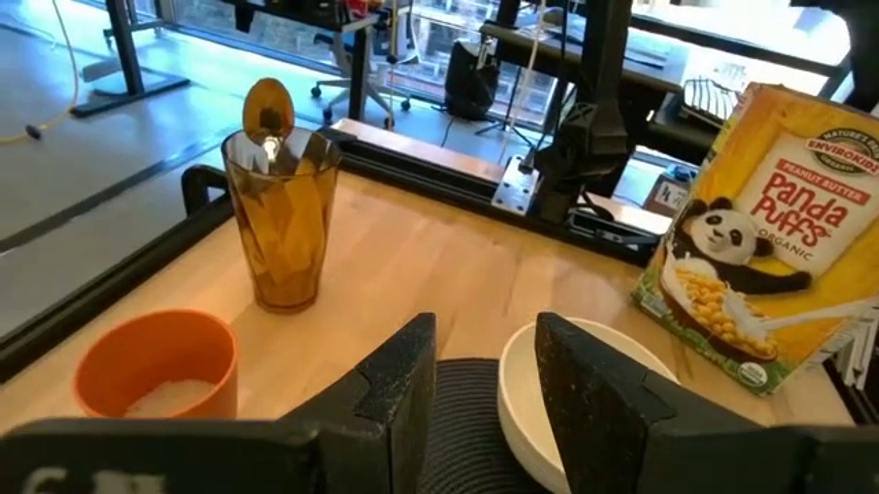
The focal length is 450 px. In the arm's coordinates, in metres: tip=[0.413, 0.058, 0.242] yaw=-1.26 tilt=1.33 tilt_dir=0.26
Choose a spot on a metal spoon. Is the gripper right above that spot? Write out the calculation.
Metal spoon: pixel (265, 111)
Going straight down, the gripper lands: below the image
Error right in the image ≈ -0.142 m
Error up in the image ≈ 0.273 m
Image right, in the arm's axes = (cos(yaw), sin(yaw)) = (cos(-1.26), sin(-1.26)) = (0.306, -0.952)
Image up, in the arm's axes = (-sin(yaw), cos(yaw)) = (0.952, 0.306)
Move = error right · image right + error up · image up = -0.142 · (0.306, -0.952) + 0.273 · (0.952, 0.306) = (0.216, 0.219) m
Target = tip + move = (0.413, 0.058) + (0.216, 0.219) = (0.629, 0.277) m
Distance to move = √(0.216² + 0.219²) = 0.308 m
Lined up (within 0.02 m)? 0.308 ≥ 0.02, so no
